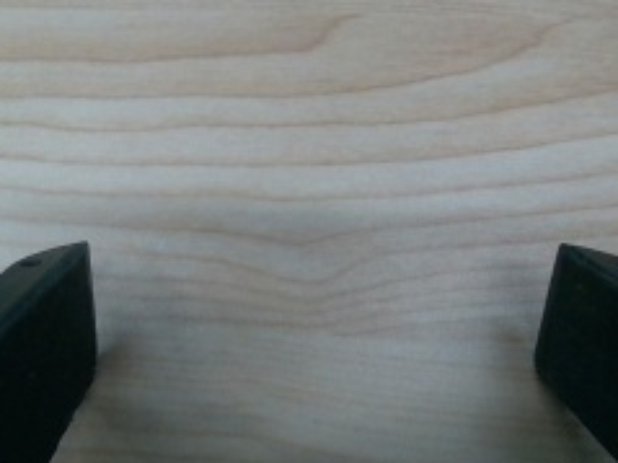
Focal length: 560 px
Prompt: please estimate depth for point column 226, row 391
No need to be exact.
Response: approx. 10 centimetres

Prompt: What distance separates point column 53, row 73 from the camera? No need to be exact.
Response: approx. 13 centimetres

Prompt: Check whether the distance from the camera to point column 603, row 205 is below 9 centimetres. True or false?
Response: false

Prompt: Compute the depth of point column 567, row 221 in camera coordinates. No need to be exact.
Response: approx. 12 centimetres

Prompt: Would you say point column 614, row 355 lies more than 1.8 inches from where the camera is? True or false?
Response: true

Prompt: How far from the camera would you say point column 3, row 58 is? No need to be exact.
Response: approx. 13 centimetres

